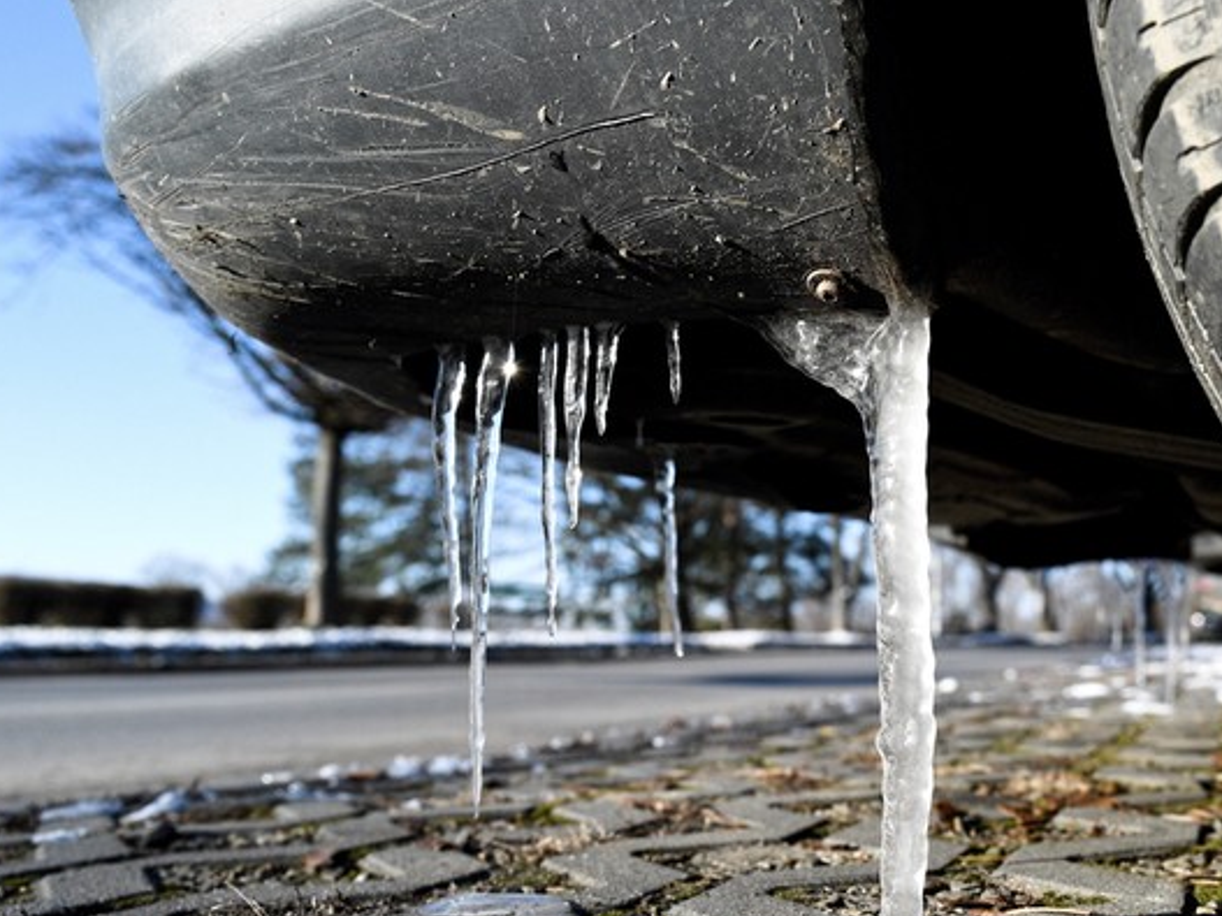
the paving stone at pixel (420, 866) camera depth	4 ft
